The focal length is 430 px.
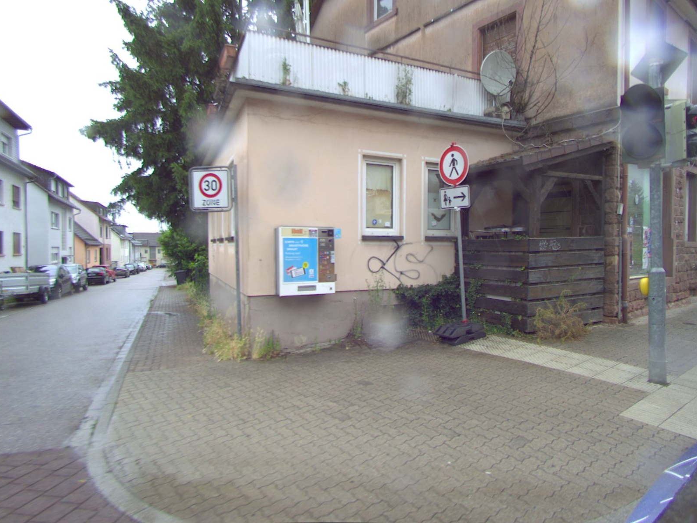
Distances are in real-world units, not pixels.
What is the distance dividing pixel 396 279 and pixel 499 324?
186 cm

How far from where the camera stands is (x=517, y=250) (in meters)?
7.13

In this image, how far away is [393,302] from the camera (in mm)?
7877

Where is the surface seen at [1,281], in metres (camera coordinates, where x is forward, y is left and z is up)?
(15.74, 13.01, -0.73)

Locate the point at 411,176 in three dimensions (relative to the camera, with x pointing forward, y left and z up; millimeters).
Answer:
(7921, -1153, 1497)

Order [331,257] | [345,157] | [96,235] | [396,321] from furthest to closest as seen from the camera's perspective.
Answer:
[96,235] > [396,321] > [345,157] > [331,257]

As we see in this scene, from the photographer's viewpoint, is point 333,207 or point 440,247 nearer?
point 333,207

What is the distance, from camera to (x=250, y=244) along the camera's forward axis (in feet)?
21.5

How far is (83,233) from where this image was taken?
2002 inches

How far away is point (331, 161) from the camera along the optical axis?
7.17 m

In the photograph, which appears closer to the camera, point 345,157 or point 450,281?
point 345,157

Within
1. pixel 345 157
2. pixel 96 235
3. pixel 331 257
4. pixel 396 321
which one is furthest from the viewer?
pixel 96 235

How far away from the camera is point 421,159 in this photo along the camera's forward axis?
7998mm

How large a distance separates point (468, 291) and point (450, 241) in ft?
3.23

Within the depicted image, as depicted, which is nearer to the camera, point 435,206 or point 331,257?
point 331,257

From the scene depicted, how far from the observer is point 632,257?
893 centimetres

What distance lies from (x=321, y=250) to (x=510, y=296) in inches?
127

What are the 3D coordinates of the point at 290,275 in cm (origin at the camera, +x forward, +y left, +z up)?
(653, 88, -21)

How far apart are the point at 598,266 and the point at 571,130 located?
90.9 inches

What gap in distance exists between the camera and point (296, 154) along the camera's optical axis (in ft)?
22.5

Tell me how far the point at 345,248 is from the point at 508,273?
2.77m

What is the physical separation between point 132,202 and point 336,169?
10.9 meters

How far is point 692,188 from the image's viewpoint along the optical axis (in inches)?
446
